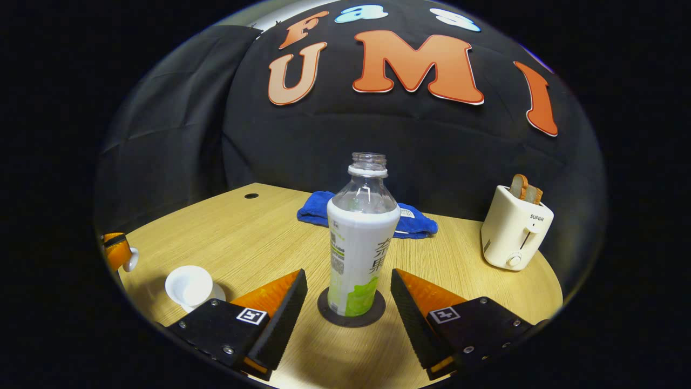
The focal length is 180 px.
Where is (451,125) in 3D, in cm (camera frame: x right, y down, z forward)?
(24.2, -19.4, 31.5)

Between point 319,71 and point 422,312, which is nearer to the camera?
point 422,312

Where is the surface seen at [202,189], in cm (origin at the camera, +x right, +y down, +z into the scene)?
(-71.7, -5.4, 63.4)

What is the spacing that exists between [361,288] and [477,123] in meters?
0.435

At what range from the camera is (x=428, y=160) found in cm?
38.4

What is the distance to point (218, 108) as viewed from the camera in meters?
0.551

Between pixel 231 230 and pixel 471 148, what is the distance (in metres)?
0.611

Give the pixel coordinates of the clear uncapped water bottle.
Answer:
[360, 237]

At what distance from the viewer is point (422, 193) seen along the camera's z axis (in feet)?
1.422

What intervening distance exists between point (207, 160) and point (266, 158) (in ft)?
1.227

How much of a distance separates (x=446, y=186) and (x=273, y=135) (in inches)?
22.53

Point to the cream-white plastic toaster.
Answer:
(515, 232)

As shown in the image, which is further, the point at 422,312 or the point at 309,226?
the point at 309,226

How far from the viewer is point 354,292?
0.478ft

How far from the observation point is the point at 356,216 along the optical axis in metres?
0.113

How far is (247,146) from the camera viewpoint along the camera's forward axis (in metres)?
0.590

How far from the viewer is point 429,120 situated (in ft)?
1.098

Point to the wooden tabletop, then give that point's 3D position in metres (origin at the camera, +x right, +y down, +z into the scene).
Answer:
(227,237), at (-0.271, 0.098, 0.314)

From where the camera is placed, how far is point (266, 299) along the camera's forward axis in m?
0.088

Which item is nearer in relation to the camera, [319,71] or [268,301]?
[268,301]
